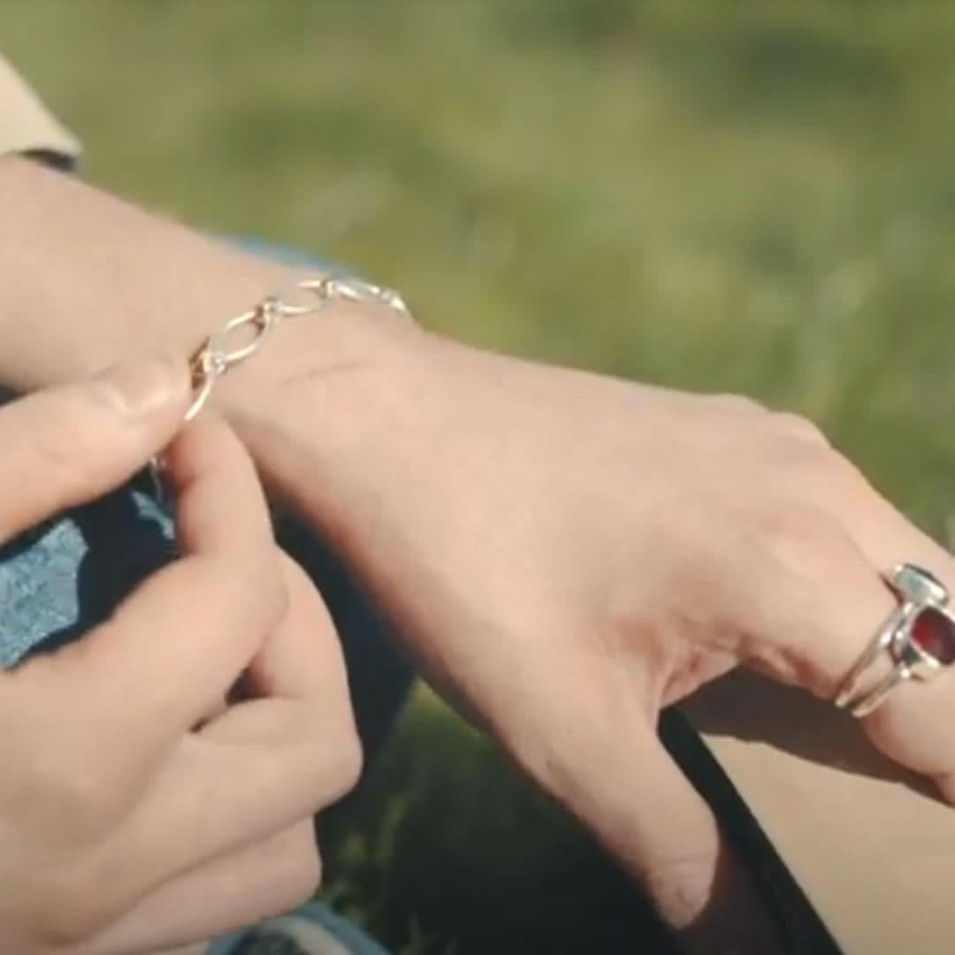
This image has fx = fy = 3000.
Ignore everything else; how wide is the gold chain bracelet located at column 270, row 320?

Approximately 0.6 centimetres.

